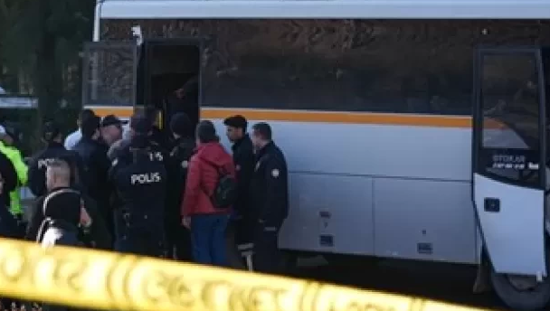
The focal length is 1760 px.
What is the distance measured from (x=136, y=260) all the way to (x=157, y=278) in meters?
0.31

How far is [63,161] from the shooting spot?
37.7 feet

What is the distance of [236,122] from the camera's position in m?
17.2

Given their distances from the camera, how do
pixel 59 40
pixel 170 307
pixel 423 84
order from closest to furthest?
pixel 170 307, pixel 423 84, pixel 59 40

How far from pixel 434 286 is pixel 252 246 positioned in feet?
7.04

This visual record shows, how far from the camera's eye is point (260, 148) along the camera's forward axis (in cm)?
1690

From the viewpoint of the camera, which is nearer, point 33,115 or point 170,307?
point 170,307

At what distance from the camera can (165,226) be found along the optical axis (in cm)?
1743

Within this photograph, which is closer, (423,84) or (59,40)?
(423,84)

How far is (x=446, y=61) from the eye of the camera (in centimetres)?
1658

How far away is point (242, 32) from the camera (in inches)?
710

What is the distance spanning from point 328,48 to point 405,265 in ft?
12.3

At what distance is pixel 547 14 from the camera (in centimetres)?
1585

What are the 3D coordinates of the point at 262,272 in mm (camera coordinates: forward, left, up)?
(17152, 119, -1145)

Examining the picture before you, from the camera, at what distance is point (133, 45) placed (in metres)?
18.8

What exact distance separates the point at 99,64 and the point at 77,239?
8.40 m

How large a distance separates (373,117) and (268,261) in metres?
1.74

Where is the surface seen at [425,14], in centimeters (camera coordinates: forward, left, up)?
(1676, -143, 135)

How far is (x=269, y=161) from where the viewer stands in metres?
16.7

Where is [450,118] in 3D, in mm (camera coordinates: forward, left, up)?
(16475, -1638, 343)

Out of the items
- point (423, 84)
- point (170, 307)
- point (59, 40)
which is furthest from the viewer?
point (59, 40)

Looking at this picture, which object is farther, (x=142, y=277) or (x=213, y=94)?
(x=213, y=94)

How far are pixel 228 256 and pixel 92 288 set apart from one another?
10.6m
